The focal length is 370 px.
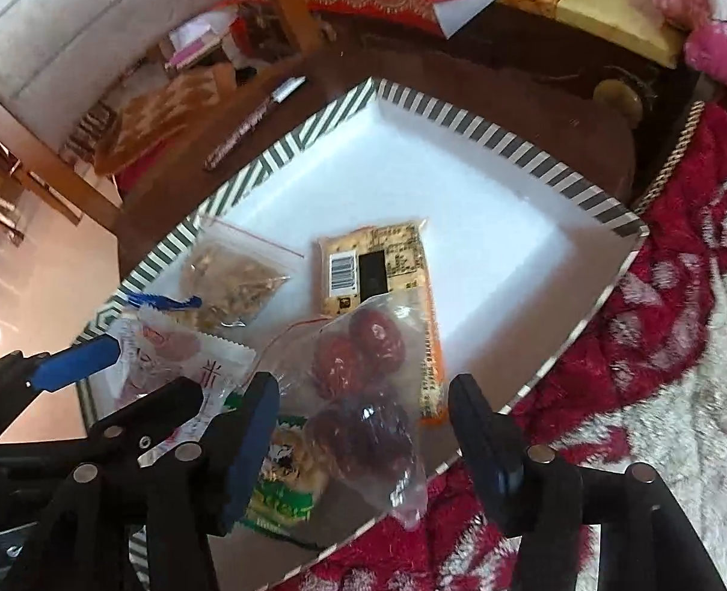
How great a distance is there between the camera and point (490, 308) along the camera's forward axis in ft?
0.618

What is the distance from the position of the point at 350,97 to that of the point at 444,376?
21.2 centimetres

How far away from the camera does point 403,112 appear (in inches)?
9.96

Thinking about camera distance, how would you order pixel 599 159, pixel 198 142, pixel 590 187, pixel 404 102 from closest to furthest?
pixel 590 187 < pixel 599 159 < pixel 404 102 < pixel 198 142

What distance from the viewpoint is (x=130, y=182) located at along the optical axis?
66.6cm

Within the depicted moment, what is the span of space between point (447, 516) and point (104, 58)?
479 millimetres

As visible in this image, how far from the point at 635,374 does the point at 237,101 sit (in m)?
0.460

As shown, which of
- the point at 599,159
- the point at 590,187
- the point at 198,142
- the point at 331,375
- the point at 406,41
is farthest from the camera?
the point at 406,41

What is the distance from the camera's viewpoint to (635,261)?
19.6cm

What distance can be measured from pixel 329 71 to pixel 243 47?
54.34 inches

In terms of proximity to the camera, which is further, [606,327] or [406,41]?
[406,41]

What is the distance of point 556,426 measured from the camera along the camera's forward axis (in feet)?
0.563

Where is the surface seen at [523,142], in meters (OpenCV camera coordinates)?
(0.092, -0.087, 0.184)

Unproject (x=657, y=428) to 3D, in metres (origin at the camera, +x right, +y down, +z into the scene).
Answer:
(0.160, 0.074, 0.144)

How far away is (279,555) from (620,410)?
0.198m

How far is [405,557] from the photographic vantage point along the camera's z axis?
0.165m

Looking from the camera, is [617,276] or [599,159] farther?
[599,159]

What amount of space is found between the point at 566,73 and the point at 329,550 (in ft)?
1.940

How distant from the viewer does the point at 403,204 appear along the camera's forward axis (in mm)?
234

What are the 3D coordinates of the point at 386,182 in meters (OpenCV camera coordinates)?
(0.016, -0.078, 0.246)

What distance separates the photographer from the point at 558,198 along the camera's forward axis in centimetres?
18.6

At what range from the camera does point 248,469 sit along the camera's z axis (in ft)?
0.266

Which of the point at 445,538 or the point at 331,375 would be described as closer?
the point at 331,375
